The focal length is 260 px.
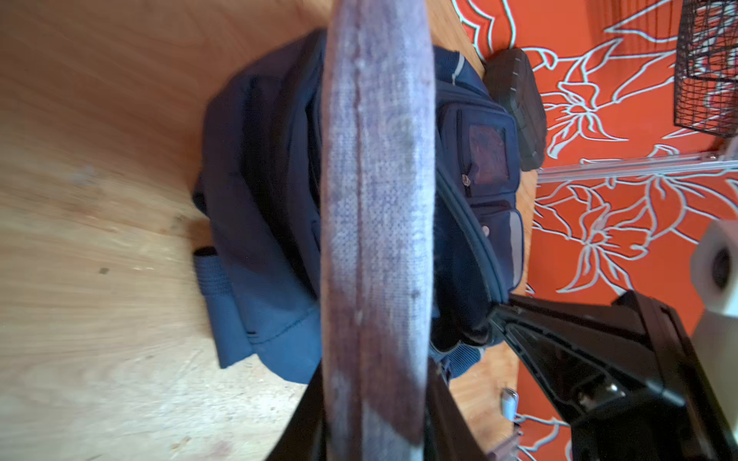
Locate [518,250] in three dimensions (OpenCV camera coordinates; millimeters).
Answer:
(226, 41, 407)

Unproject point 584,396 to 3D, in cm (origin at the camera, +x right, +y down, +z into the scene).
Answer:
(12.6, 9.8, 15.5)

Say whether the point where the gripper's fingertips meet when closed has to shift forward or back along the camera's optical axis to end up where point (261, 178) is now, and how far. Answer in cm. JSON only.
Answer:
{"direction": "forward", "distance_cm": 6.0}

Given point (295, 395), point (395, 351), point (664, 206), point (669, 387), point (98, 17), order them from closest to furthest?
point (395, 351)
point (669, 387)
point (98, 17)
point (295, 395)
point (664, 206)

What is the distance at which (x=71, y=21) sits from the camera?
0.141 metres

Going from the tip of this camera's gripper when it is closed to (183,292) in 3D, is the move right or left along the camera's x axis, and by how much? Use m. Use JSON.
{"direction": "left", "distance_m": 0.131}

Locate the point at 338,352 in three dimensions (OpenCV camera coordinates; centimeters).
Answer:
(-0.8, 2.9, 6.1)

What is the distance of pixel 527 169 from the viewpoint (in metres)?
0.623

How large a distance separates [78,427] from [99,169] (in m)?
0.136

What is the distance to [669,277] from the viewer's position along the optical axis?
636 millimetres

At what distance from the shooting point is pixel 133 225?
160 millimetres

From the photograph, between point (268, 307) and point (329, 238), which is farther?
point (268, 307)

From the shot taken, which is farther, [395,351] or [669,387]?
[669,387]

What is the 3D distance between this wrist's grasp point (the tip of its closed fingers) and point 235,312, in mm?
130

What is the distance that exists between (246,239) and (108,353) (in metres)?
0.106

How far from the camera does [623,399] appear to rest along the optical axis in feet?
0.456

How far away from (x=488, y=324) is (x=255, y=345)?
166mm

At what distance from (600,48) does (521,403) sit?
2.766 ft

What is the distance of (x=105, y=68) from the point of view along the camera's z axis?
151 millimetres

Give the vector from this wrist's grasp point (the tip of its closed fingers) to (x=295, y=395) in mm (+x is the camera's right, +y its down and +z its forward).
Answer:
(-73, 99, 145)

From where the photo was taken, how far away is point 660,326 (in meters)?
0.153

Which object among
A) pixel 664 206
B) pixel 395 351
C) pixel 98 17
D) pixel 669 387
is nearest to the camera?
pixel 395 351

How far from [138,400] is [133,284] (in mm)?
68

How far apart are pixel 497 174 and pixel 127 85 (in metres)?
0.411

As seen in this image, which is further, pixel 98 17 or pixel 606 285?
pixel 606 285

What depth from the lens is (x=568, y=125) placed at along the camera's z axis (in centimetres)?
67.6

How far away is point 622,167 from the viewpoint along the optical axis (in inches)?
29.46
